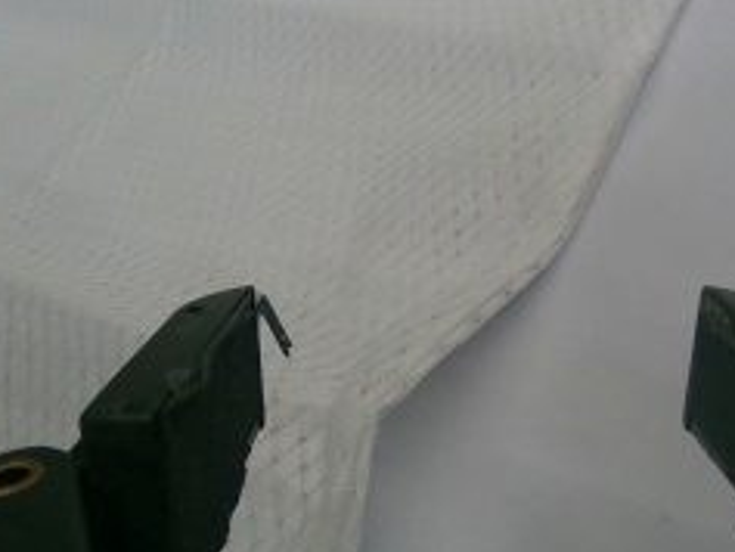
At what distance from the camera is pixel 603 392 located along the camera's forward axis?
6.24 inches

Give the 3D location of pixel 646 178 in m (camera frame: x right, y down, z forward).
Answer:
(0.081, -0.028, 0.191)

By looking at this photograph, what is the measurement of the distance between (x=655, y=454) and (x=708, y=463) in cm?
1.1

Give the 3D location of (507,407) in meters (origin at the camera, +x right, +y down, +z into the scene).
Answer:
(0.034, 0.032, 0.162)

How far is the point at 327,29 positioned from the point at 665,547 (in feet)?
0.701

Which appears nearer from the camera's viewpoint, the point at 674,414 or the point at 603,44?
the point at 674,414

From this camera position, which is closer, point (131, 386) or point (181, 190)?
point (131, 386)

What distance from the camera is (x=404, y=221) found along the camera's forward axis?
203mm

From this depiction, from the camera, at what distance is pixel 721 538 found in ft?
0.441

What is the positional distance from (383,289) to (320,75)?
3.92 inches

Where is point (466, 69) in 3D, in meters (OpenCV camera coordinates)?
(0.035, -0.072, 0.234)

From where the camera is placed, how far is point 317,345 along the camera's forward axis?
0.602ft

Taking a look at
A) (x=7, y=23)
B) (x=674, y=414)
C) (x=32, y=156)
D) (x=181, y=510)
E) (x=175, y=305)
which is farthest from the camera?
(x=7, y=23)

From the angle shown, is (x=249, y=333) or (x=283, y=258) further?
(x=283, y=258)

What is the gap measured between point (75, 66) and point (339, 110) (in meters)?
0.128

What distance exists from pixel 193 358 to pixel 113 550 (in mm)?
22

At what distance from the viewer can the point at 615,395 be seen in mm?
157

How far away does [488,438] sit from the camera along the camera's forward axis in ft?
0.521

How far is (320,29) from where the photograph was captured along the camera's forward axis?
0.265m

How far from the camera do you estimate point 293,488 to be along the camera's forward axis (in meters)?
0.161

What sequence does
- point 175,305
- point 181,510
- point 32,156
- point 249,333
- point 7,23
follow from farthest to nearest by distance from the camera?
point 7,23 → point 32,156 → point 175,305 → point 249,333 → point 181,510

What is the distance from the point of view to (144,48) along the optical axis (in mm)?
286

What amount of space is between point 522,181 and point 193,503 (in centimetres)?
15.2
